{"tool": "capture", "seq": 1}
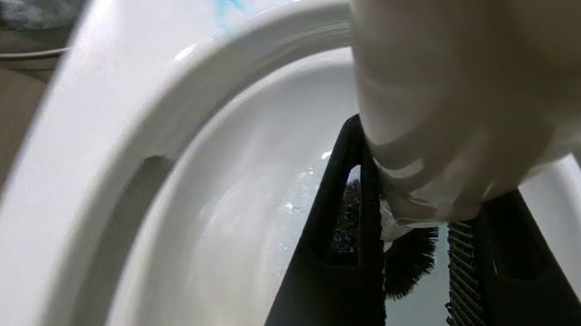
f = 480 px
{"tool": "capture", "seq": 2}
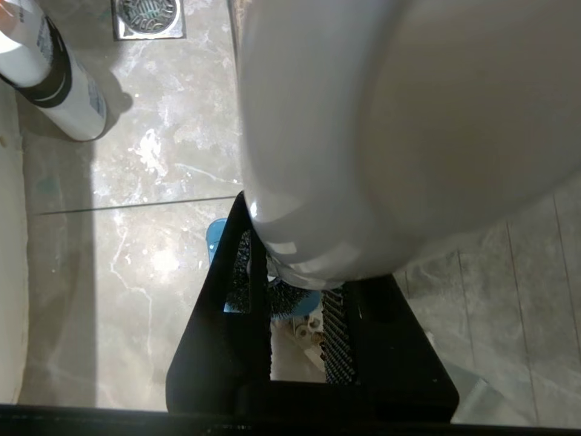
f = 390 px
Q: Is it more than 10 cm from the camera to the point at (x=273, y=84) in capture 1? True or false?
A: true
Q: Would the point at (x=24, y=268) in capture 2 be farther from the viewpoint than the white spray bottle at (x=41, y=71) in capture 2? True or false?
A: true
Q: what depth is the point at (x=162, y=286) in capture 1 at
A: 33.1 cm
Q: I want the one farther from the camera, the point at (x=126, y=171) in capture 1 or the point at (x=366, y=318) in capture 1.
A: the point at (x=126, y=171) in capture 1
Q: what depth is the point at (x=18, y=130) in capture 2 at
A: 48.0 cm
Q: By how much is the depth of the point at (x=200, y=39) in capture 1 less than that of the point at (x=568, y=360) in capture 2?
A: 32.9 cm
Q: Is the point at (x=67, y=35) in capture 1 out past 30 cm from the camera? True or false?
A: true
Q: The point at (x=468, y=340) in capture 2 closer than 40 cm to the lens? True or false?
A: false
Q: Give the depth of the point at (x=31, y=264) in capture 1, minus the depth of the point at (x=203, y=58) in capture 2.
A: -28.0 cm
